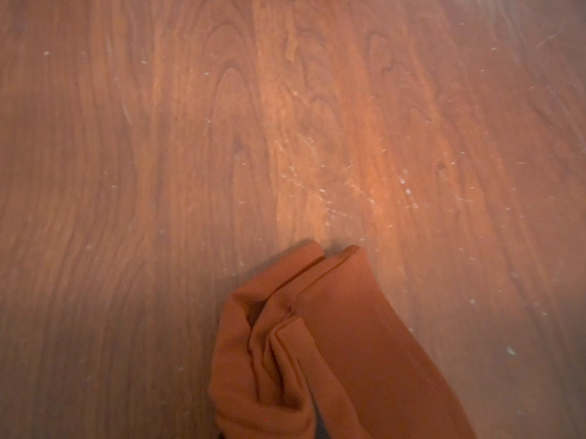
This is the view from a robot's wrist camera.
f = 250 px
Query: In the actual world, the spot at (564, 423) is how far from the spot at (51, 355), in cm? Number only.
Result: 28.6
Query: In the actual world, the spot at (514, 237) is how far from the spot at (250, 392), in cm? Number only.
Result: 22.2
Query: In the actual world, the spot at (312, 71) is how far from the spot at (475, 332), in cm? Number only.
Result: 20.1
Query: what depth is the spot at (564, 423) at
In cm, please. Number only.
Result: 16.5
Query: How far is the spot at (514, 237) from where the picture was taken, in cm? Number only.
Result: 20.4
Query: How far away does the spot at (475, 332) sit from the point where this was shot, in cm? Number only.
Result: 16.4
